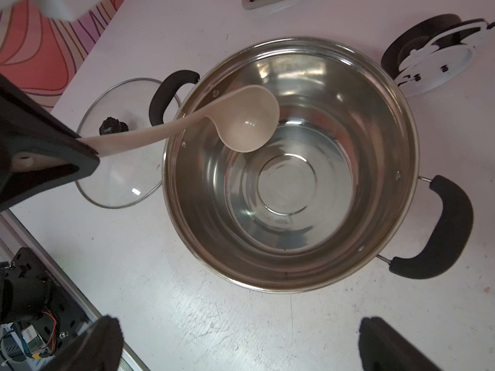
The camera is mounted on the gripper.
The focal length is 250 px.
The lateral shift required before the jaws line up with the black-and-white round holder @ (440,56) is 8.6 in right.
In the gripper's frame, the black-and-white round holder @ (440,56) sits relative to its pointing line, up or down, at 3.5 in up.
The gripper's remaining advance to be level with the black-and-white round holder @ (440,56) is 9.9 in.
